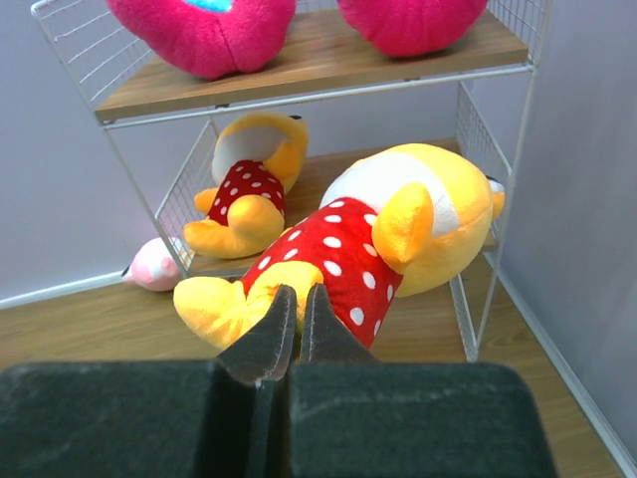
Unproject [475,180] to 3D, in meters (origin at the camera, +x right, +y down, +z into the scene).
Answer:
(0.075, -0.029, 0.190)

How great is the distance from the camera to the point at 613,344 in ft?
1.443

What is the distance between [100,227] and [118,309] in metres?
0.154

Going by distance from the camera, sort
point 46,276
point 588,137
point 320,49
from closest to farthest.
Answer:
point 320,49
point 588,137
point 46,276

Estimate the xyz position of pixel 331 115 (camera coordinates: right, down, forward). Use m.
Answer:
(0.018, -0.208, 0.645)

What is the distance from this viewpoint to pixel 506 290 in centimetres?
60.1

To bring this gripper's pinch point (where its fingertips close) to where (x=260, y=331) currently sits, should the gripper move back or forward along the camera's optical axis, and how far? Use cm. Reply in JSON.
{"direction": "back", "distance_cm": 5.2}

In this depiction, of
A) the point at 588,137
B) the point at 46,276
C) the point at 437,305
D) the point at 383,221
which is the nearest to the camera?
the point at 383,221

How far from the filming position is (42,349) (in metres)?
0.675

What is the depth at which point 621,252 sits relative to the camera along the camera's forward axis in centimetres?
40.1

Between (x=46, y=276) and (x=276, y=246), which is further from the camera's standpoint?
(x=46, y=276)

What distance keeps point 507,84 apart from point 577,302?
30.8cm

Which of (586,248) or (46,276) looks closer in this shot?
(586,248)

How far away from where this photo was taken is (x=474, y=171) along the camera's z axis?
193mm

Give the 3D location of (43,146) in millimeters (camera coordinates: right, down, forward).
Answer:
(-432, -146, 600)

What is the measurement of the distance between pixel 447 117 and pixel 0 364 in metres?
0.883

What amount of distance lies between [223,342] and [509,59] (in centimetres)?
22.7

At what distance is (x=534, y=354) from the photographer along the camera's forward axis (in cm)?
52.0

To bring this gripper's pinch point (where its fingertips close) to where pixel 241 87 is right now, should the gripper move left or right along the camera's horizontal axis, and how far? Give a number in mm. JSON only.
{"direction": "left", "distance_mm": 47}

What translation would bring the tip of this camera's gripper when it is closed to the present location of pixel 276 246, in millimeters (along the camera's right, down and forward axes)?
(-14, -17, 27)

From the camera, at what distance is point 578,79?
40.6cm

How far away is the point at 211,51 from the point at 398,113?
0.459 m

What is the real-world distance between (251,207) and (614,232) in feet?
1.228

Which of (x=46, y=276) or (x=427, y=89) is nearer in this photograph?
(x=427, y=89)

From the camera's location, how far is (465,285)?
0.618 meters

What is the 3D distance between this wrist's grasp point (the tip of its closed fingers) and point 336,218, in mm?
46

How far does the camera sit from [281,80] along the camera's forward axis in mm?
259
